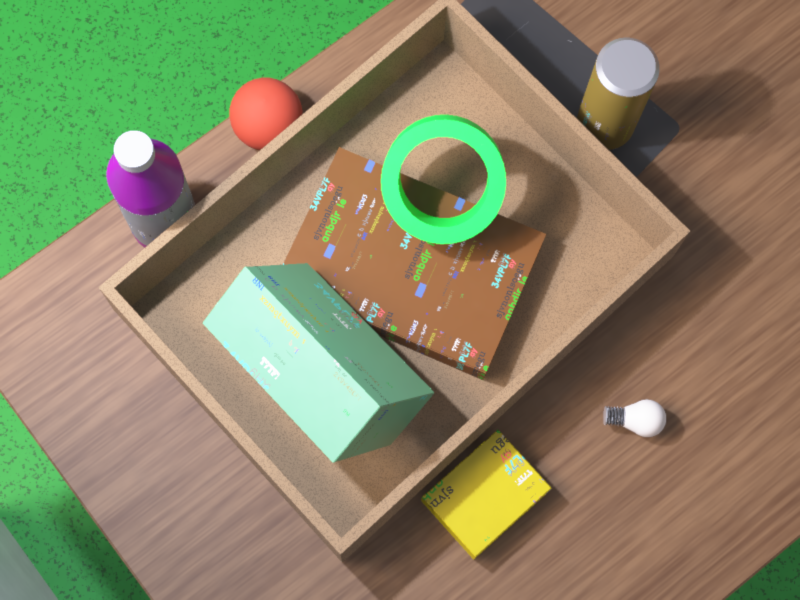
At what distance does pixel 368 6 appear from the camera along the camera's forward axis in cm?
216.7

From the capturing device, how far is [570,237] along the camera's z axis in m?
1.350

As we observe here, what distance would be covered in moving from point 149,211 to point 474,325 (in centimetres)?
29.2

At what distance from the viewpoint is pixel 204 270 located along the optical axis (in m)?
1.337

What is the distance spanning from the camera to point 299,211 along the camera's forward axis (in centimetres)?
135.2

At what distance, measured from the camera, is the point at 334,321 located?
122.7 centimetres

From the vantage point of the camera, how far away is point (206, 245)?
134.3 centimetres

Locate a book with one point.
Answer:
[412,273]

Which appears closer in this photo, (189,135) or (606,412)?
(606,412)

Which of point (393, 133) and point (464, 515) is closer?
point (464, 515)

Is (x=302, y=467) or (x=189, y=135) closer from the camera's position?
(x=302, y=467)

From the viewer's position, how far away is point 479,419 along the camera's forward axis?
1.233 m

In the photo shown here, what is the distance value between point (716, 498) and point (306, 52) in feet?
3.537

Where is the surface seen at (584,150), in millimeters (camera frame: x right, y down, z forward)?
(161, -130, 1313)

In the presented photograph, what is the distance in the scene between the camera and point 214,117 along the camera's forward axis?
2.120 m

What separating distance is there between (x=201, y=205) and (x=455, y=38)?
0.285 meters

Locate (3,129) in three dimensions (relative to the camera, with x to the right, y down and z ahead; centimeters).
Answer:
(-55.5, -23.8, 211.0)

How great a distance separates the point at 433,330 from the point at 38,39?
3.558ft
